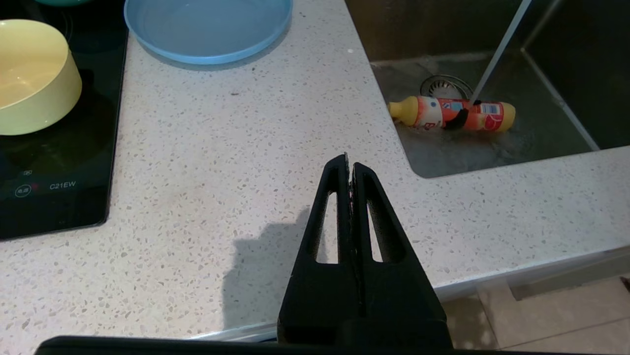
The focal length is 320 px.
**Question:** please estimate depth for the pale yellow bowl located at (32, 78)
Options: 33.2 cm | 12.7 cm | 7.8 cm | 20.5 cm
**Answer:** 33.2 cm

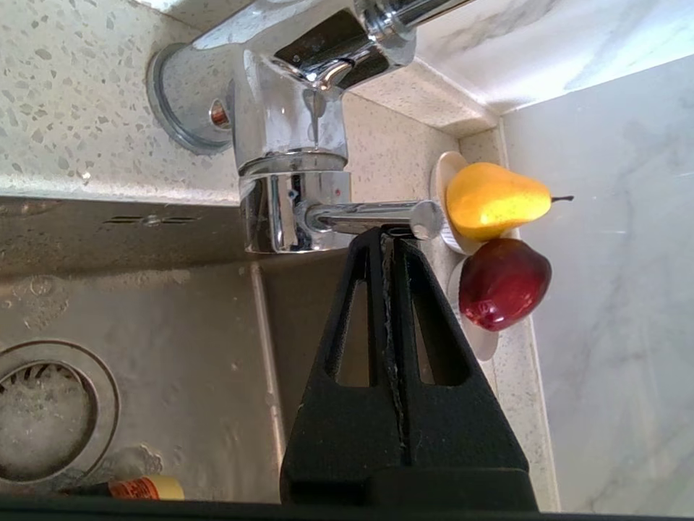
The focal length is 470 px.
**Question:** please estimate depth for point (6, 229)
Options: 43.8 cm | 21.7 cm
**Answer:** 21.7 cm

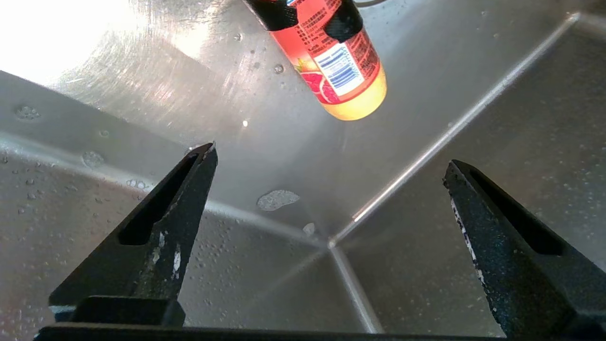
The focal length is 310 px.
**Question:** please estimate depth for the bottle located at (341, 62)
Options: 19.7 cm | 12.5 cm
**Answer:** 19.7 cm

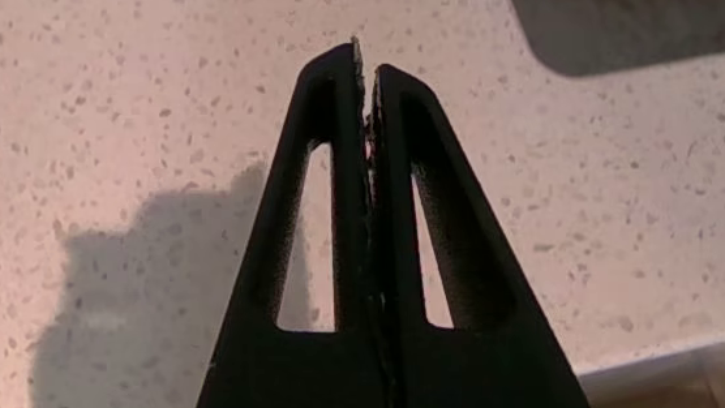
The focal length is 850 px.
**Question:** please estimate depth for point (681, 185)
Options: 14.0 cm | 64.6 cm | 30.1 cm
**Answer:** 30.1 cm

